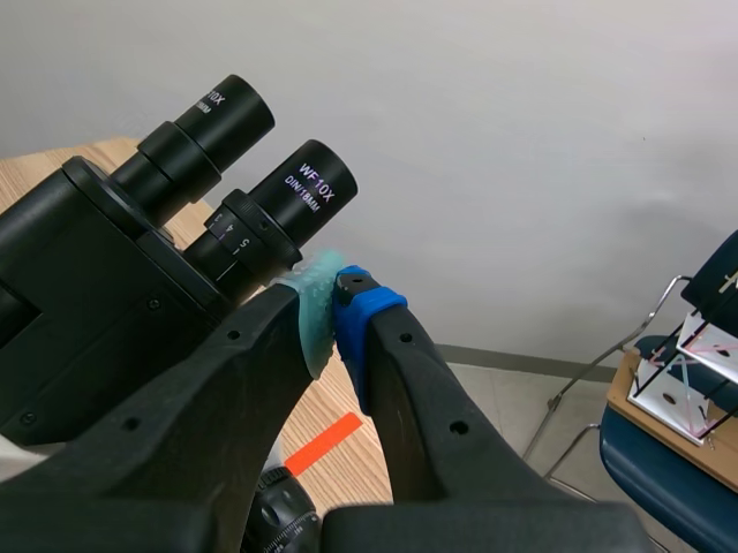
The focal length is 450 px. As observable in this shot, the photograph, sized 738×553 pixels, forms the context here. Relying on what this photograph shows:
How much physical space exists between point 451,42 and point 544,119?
0.254 metres

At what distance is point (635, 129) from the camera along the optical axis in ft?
3.051

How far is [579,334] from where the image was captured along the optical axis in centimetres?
135.0

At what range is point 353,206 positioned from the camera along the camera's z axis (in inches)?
43.57

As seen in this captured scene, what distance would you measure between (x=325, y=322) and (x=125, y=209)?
0.071 metres

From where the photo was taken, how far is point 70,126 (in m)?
0.993

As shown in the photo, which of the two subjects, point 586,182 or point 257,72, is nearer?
point 257,72

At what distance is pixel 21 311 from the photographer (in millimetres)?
128

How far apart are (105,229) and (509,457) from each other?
12.8 cm

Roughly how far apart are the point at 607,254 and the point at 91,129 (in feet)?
4.156

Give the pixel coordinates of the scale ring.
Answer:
[248,242]

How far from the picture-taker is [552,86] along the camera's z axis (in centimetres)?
89.0

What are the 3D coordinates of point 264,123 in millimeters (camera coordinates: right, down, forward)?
(-48, -65, 194)

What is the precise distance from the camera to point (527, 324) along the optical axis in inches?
53.38

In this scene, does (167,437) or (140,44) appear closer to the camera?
(167,437)

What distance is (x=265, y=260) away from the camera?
153 mm

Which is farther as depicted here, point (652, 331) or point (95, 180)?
point (652, 331)

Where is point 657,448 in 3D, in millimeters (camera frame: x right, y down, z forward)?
(554, 345, 877)
